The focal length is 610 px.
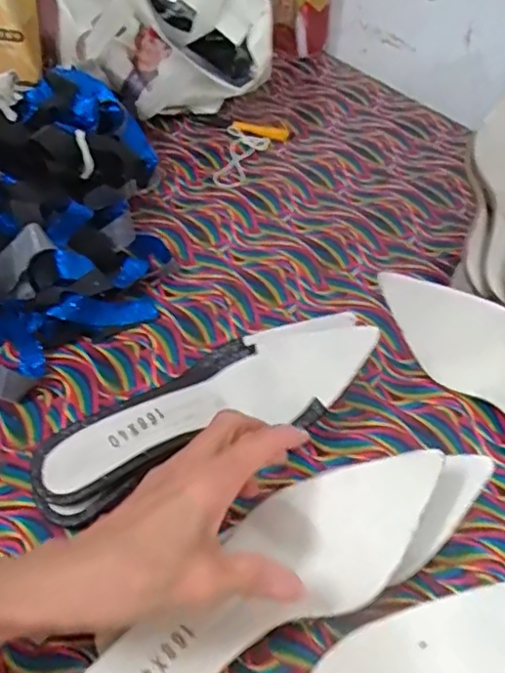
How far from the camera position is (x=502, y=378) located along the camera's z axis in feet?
1.572

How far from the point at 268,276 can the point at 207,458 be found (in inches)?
11.06

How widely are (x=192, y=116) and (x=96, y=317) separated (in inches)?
14.88

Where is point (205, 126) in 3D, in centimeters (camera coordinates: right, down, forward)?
(-6.0, -26.6, 75.9)

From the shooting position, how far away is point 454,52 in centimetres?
78.8

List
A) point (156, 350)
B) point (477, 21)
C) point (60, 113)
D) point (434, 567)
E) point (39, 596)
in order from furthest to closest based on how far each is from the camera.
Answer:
point (477, 21)
point (60, 113)
point (156, 350)
point (434, 567)
point (39, 596)

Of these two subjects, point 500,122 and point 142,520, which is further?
point 500,122

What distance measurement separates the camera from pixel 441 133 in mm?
769

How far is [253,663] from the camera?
36.1 centimetres

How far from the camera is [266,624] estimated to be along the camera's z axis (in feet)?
1.148

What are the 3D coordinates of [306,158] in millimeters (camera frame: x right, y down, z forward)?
(64, -213, 726)

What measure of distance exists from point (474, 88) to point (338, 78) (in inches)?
7.54

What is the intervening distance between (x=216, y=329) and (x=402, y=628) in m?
0.268

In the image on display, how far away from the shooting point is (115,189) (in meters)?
0.577

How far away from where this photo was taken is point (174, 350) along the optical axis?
0.510 m

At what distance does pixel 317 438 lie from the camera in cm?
46.4

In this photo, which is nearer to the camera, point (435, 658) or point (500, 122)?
point (435, 658)

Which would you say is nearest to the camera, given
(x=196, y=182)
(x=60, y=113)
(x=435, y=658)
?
(x=435, y=658)

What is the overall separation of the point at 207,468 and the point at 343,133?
1.873 feet

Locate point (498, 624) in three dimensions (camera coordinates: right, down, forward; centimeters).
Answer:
(13.7, 16.1, 35.1)

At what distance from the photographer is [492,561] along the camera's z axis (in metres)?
0.411

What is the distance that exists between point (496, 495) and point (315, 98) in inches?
23.57

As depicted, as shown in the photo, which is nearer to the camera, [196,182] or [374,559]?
[374,559]
